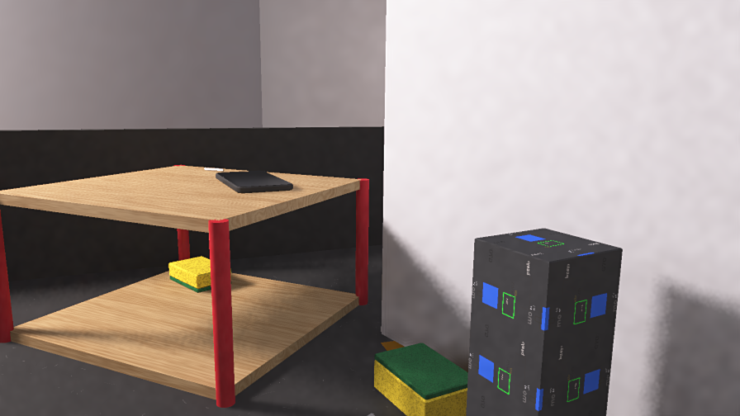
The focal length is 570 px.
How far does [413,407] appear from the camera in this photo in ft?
1.77

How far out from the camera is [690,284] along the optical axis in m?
0.42

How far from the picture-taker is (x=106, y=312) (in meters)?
0.78

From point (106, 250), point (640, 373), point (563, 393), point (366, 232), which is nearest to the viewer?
point (563, 393)

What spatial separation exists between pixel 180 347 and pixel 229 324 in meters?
0.15

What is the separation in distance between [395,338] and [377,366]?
0.432ft

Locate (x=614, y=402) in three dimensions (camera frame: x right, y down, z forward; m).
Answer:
(0.207, 0.165, 0.480)

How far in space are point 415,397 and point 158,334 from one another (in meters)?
0.35

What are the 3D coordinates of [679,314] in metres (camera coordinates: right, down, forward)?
(0.233, 0.081, 0.428)

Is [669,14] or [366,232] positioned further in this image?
[366,232]

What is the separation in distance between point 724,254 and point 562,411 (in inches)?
6.26

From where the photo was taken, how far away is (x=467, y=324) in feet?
2.02

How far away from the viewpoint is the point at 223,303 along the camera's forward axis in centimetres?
54.5

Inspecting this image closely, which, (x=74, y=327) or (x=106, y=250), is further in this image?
(x=106, y=250)

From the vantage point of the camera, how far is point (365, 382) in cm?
61.9

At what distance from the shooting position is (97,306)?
2.612 feet

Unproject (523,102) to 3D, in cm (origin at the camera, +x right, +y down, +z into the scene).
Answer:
(14.2, -9.7, 52.4)

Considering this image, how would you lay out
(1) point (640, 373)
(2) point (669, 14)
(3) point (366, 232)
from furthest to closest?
(3) point (366, 232)
(1) point (640, 373)
(2) point (669, 14)

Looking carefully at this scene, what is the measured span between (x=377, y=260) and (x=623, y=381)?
0.65 metres

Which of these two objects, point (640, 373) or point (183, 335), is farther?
point (183, 335)

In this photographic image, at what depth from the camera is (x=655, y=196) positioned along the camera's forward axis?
1.422 ft

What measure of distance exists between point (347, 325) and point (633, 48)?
49.8cm

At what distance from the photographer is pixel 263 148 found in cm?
106.6
